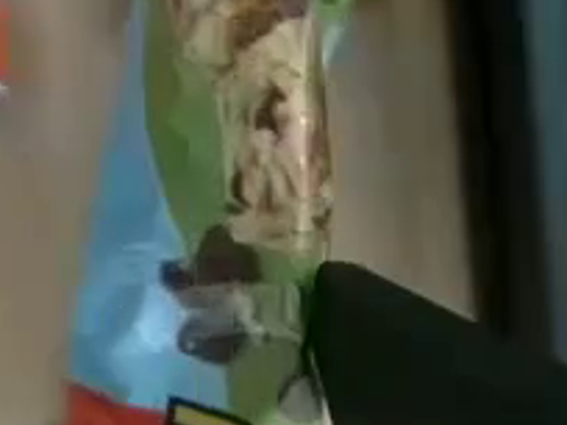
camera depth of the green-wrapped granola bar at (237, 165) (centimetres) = 11
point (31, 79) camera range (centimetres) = 12
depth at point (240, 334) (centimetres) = 11
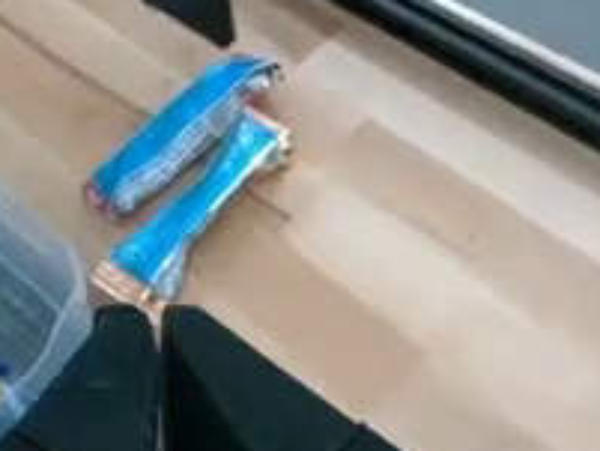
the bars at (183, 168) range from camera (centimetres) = 53
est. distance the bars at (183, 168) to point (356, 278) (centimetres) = 11
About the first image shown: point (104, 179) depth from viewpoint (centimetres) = 12
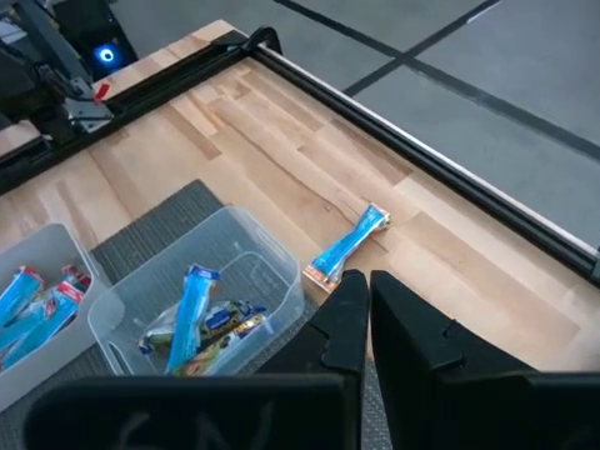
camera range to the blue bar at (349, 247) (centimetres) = 48
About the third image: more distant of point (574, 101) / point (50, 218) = point (574, 101)
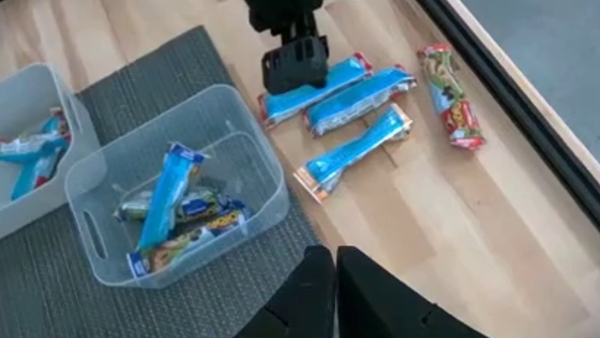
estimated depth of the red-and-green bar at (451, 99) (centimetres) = 50
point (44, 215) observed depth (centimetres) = 55
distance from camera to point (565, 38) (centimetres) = 148
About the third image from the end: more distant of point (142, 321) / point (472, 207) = point (472, 207)
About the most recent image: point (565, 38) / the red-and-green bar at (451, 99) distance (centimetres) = 122
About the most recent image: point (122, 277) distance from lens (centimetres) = 46
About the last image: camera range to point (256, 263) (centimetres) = 49
